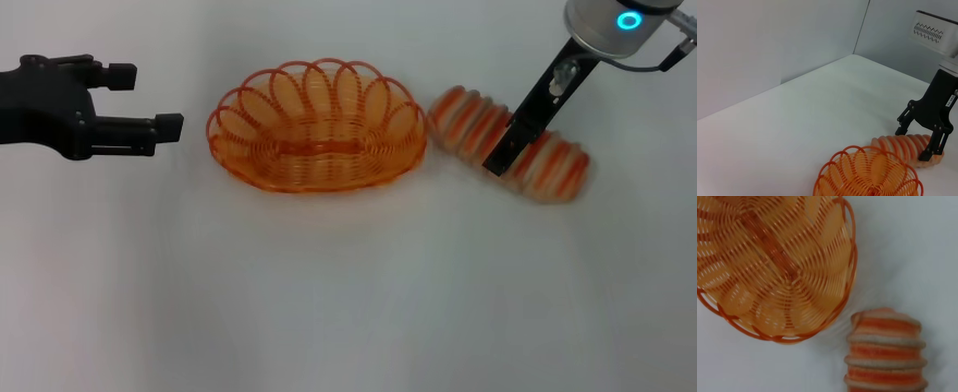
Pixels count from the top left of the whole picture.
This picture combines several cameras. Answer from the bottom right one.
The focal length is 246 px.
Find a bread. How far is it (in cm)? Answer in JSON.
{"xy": [884, 359], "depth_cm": 17.3}
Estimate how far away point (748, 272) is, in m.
0.211
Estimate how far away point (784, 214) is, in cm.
22.0
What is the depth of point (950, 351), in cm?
20.4
